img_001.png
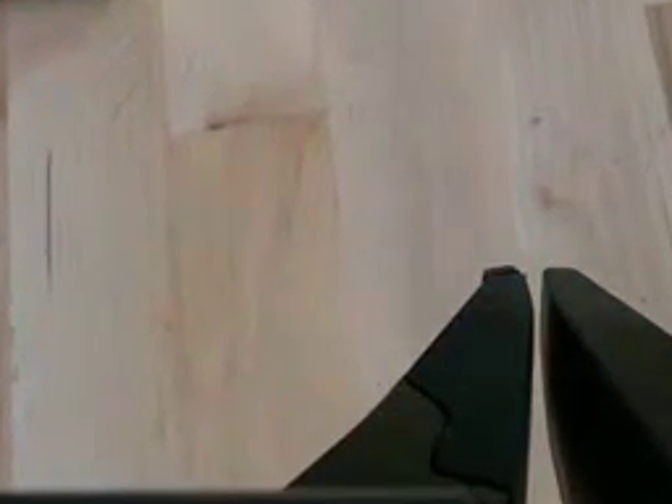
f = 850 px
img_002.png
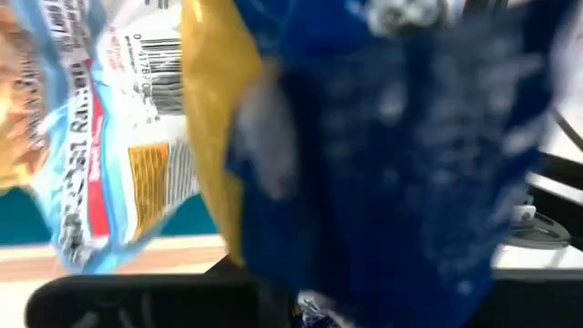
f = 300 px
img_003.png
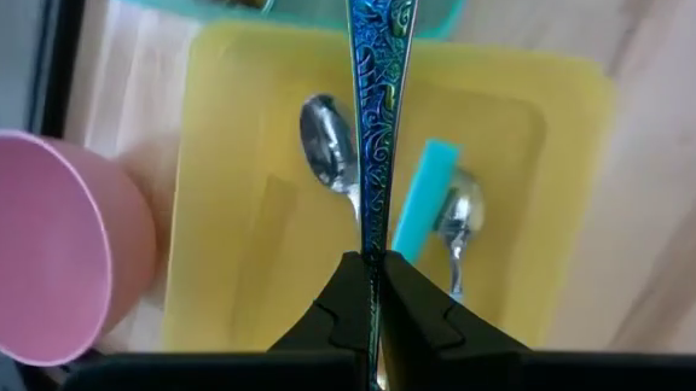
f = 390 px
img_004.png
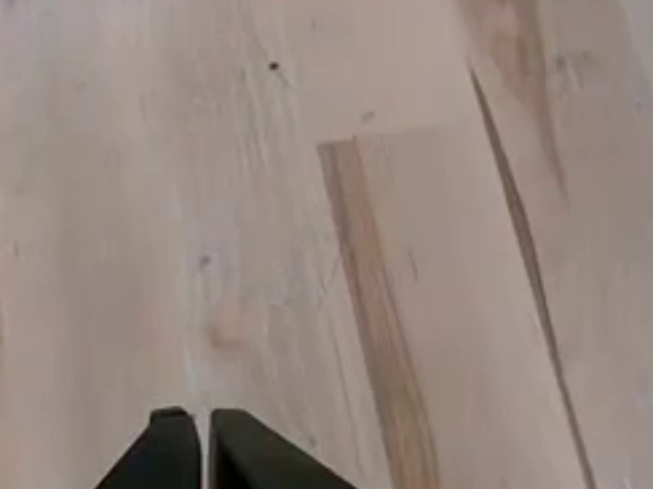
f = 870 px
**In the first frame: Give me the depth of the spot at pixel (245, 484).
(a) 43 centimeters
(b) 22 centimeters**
(b) 22 centimeters

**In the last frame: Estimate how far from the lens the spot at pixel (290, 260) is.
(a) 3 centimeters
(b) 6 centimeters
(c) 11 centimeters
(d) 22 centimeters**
(d) 22 centimeters

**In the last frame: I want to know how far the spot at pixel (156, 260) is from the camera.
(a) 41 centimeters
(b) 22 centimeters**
(b) 22 centimeters

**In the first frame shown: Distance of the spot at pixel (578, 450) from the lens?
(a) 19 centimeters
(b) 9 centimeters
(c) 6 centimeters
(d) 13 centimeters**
(b) 9 centimeters

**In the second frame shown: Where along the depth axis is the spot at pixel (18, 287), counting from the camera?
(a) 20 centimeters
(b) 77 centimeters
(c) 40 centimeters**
(a) 20 centimeters

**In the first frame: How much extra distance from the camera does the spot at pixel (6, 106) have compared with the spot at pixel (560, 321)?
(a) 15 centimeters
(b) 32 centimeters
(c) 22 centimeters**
(a) 15 centimeters

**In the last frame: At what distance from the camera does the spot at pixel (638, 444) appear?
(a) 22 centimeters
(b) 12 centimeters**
(a) 22 centimeters

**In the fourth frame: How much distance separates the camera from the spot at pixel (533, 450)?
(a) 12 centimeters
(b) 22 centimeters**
(b) 22 centimeters

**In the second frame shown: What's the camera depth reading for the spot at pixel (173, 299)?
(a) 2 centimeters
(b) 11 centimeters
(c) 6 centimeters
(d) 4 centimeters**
(d) 4 centimeters

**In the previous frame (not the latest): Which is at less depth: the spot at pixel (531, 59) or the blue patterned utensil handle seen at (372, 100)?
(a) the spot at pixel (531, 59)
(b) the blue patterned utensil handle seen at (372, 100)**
(b) the blue patterned utensil handle seen at (372, 100)

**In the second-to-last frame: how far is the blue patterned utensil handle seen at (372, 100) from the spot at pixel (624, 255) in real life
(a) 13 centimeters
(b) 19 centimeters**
(b) 19 centimeters

